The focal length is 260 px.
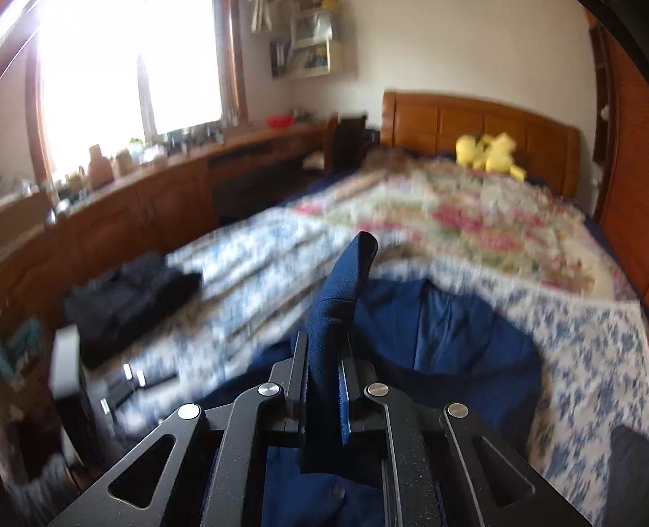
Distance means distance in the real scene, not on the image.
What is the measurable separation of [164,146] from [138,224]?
0.46 meters

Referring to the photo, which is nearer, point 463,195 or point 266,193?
point 463,195

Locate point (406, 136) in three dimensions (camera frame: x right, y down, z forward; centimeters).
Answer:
(57.8, -90.4, 161.9)

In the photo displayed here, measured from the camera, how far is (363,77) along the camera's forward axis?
64.21 inches

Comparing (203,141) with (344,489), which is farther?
(203,141)

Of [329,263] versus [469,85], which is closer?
[329,263]

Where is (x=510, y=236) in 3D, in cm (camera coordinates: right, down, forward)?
(66.8, -10.4, 75.7)

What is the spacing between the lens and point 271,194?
1.45 m

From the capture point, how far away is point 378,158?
1.48 meters

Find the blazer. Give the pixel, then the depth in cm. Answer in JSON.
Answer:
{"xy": [454, 330], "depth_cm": 43.2}

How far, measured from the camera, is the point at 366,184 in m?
1.18

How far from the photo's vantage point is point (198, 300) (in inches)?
21.45

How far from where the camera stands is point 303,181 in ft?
5.00

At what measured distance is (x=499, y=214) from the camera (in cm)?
92.1

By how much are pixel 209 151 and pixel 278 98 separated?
1.14 m

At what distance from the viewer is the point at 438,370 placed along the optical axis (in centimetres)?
36.7

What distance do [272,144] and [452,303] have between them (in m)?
1.44

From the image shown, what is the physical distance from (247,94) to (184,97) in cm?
51.0
